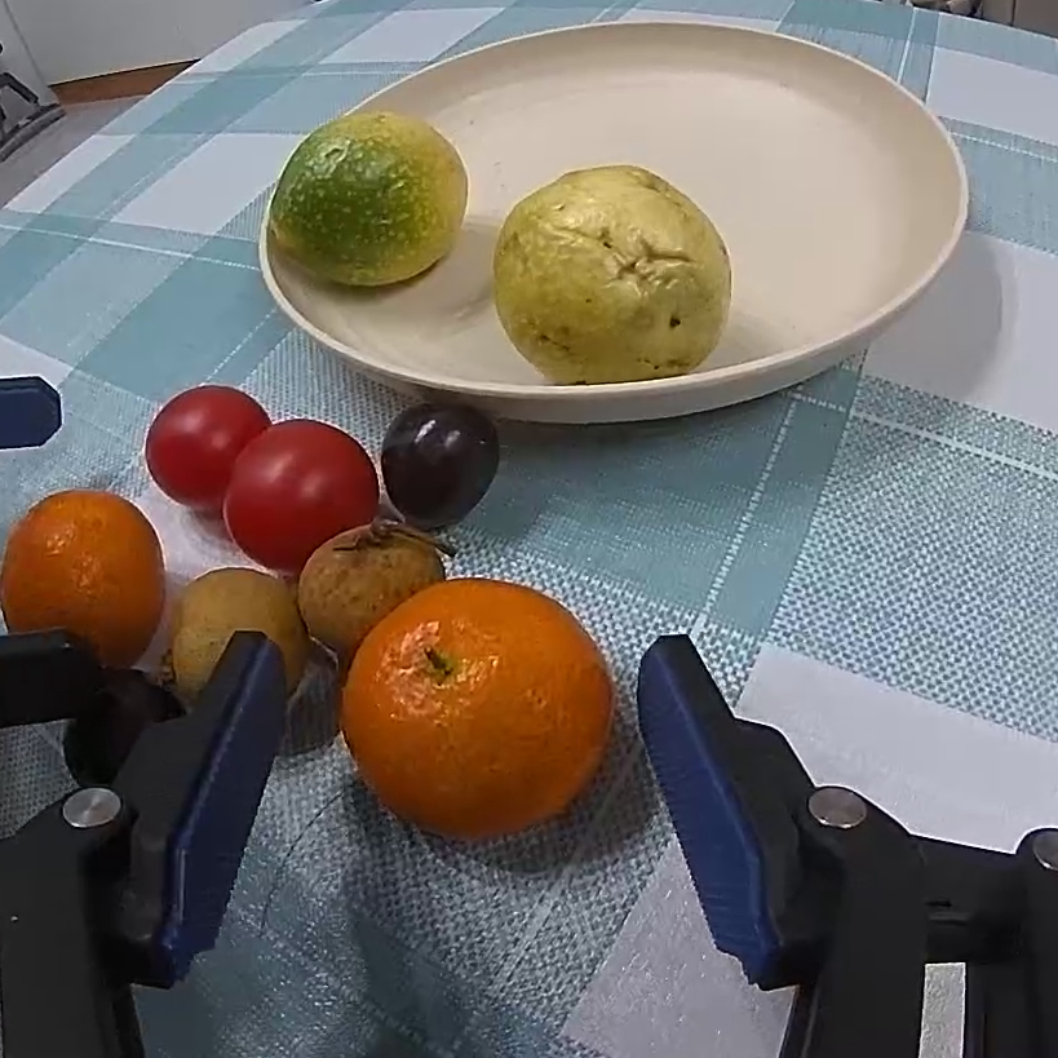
Q: Would a robot that picked up the cream plate at pixel (833, 187) and carried it to the brown fruit at pixel (367, 572) need to move it farther from the camera or closer to the camera?
A: closer
Q: So in this shot, is the green-yellow fruit at pixel (611, 275) right or left of the brown fruit at pixel (367, 572)?
A: right
Q: On the image's horizontal axis, does the cream plate at pixel (833, 187) fall left or right of the brown fruit at pixel (367, 572)?
A: right
Q: Toward the green-yellow fruit at pixel (611, 275) in the image: is the brown fruit at pixel (367, 572) moved up or down?
A: up
Q: Quick check: is the green-yellow fruit at pixel (611, 275) less than 70mm wide?
A: Yes
Q: For reaching the cream plate at pixel (833, 187), does the brown fruit at pixel (367, 572) go up or down in the picture?
A: up
